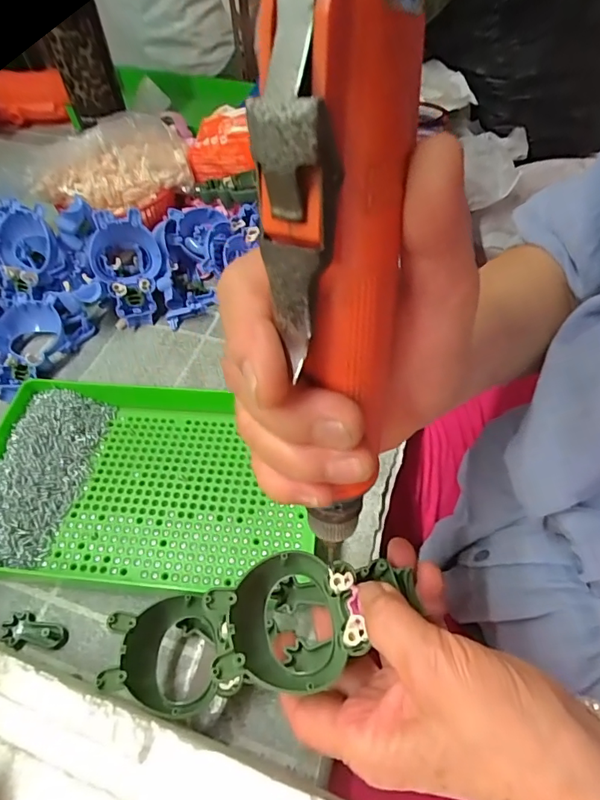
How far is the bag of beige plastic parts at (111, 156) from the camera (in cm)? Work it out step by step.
Endpoints: (33, 193), (184, 141)
Physical size ~ 17.2 cm
Size in the image = sqrt((184 - 33)**2 + (193 - 141)**2) = 160 px
Focal length ~ 470 px
Depth = focal length * physical size / size in the image = 470 * 17.2 / 160 = 50.5 cm
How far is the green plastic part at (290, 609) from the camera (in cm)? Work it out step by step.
Endpoints: (228, 610), (421, 610)
Physical size ~ 9.6 cm
Size in the image = 421 - 228 = 193 px
Depth = focal length * physical size / size in the image = 470 * 9.6 / 193 = 23.4 cm
